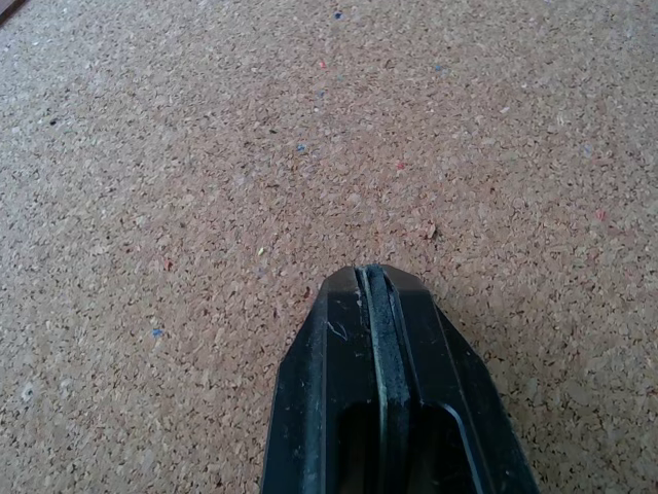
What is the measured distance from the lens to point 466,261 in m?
0.107

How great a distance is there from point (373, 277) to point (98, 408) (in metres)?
0.076

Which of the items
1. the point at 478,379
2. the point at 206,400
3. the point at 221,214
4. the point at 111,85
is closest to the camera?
the point at 478,379

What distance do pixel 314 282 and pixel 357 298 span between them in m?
0.034

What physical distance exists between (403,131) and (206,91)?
6.9 cm

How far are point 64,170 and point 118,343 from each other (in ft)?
0.211

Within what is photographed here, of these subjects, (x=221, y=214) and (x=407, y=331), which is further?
(x=221, y=214)

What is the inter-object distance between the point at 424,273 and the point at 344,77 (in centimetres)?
7.4

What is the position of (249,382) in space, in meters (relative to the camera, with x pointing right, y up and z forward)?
(-0.020, -0.033, 0.099)

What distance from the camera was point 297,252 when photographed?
11.2 centimetres

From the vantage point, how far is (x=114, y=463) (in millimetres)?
94

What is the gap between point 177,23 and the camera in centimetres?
15.5

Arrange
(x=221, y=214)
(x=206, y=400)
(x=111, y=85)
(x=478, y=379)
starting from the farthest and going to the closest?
(x=111, y=85), (x=221, y=214), (x=206, y=400), (x=478, y=379)

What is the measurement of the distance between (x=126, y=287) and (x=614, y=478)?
0.125 m

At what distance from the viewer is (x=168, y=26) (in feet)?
0.509

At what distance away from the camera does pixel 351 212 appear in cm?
11.6

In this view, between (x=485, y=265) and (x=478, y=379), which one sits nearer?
(x=478, y=379)

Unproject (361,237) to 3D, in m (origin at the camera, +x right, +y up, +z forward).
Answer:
(0.009, 0.003, 0.113)

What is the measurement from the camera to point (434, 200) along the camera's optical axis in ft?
0.379

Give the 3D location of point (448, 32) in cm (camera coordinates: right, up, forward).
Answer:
(4.2, 7.6, 14.2)

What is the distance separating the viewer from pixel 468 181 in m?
0.117

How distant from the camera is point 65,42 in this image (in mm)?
156
